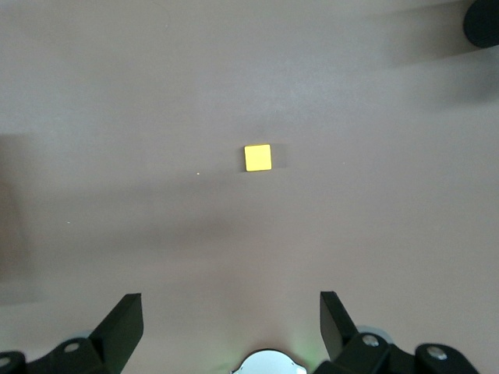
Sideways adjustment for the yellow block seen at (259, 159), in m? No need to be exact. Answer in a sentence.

Seen from the wrist camera, the yellow block seen at (259, 159) is offset from the fingertips by 0.03 meters right.

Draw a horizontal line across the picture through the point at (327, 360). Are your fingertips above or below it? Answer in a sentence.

The fingertips appear above the point at (327, 360) in the picture.

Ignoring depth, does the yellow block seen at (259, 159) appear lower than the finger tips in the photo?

No.

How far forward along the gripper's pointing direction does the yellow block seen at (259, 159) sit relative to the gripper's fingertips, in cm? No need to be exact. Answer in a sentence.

For the fingertips to be even with the yellow block seen at (259, 159), the arm must advance 44 centimeters.

